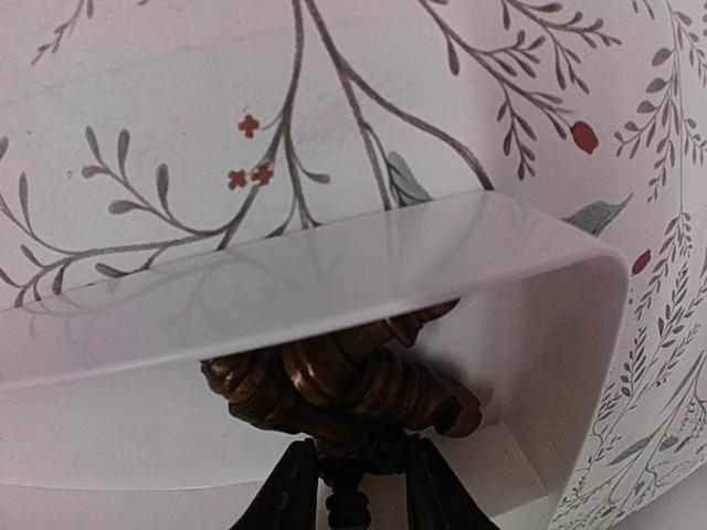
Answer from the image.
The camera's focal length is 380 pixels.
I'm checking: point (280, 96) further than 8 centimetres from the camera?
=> Nope.
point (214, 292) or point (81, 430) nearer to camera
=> point (214, 292)
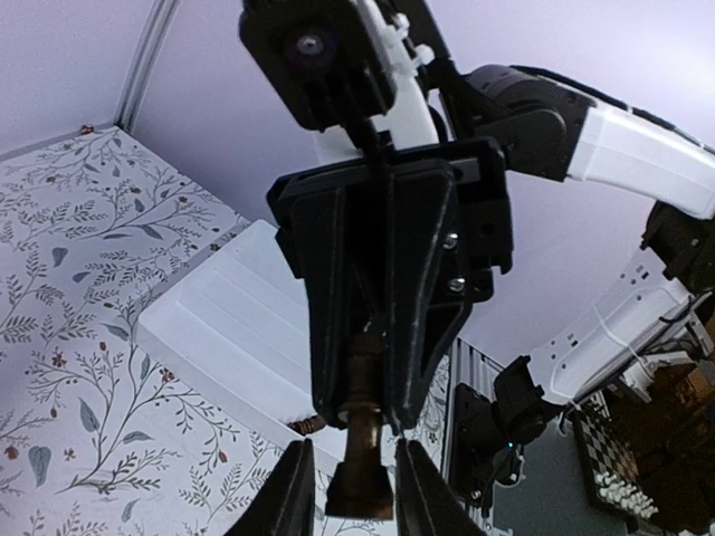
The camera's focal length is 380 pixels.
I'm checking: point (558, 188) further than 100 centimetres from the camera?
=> Nope.
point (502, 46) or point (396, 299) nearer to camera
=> point (396, 299)
